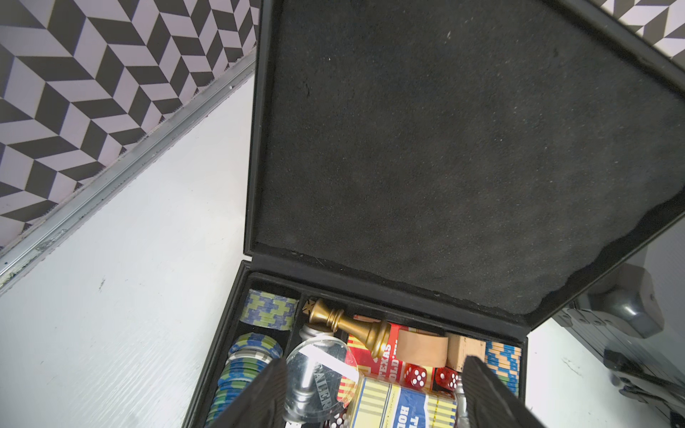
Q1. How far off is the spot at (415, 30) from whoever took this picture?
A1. approximately 11.7 cm

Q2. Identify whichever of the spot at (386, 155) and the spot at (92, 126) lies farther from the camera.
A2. the spot at (92, 126)

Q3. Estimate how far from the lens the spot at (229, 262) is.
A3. approximately 25.3 cm

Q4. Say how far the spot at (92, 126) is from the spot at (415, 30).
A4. approximately 32.2 cm

